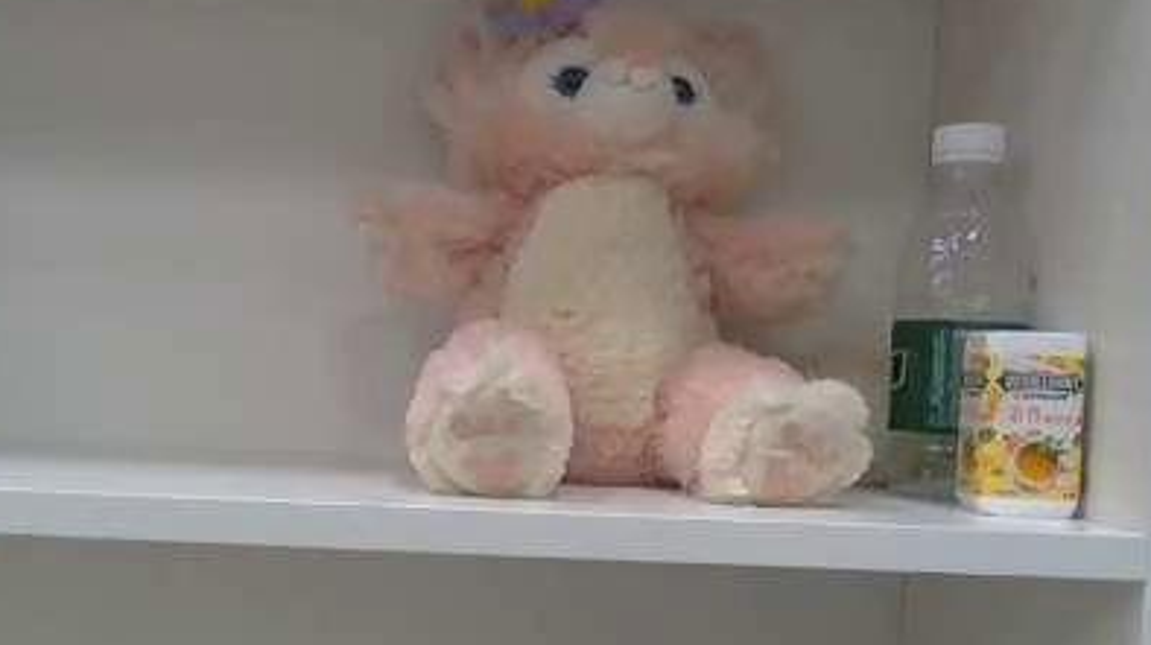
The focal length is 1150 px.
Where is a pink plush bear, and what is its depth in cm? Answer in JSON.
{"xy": [609, 132], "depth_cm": 56.1}
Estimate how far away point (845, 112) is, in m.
0.669
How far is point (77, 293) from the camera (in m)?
0.676
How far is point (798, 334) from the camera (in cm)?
66.5
